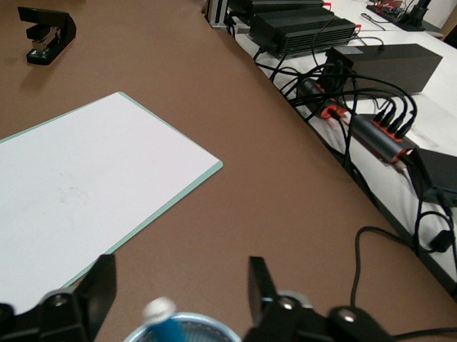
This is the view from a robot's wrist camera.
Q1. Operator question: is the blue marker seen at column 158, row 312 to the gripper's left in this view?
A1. yes

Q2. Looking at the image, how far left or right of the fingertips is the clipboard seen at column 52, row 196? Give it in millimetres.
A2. 157 millimetres to the left

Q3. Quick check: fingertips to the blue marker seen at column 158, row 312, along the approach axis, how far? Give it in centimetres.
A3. 2.3 centimetres

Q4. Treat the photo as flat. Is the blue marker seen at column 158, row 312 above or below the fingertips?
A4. below

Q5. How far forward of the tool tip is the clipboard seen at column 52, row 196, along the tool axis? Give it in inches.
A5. 7.4 inches

